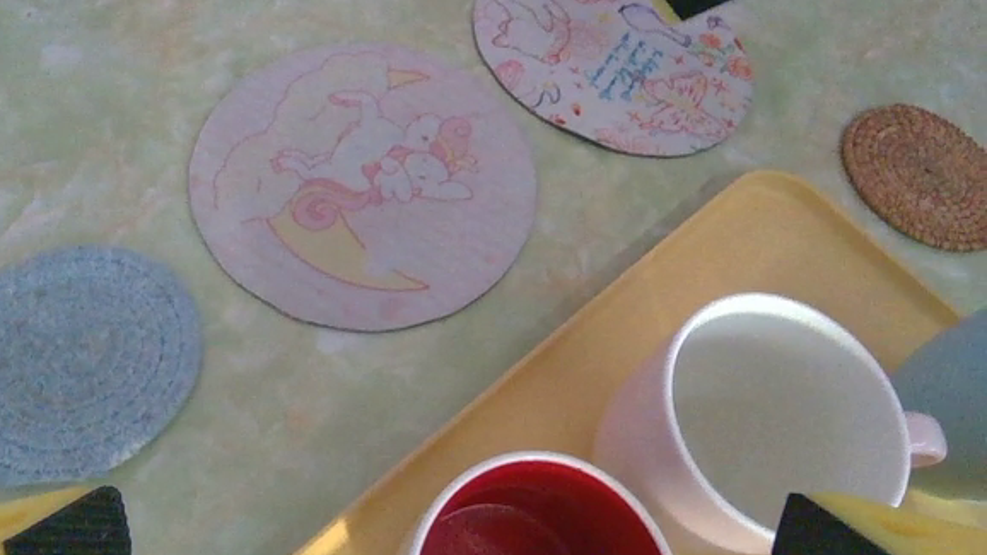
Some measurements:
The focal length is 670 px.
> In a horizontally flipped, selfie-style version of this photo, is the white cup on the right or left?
Left
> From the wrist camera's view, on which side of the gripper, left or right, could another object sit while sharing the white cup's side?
Right
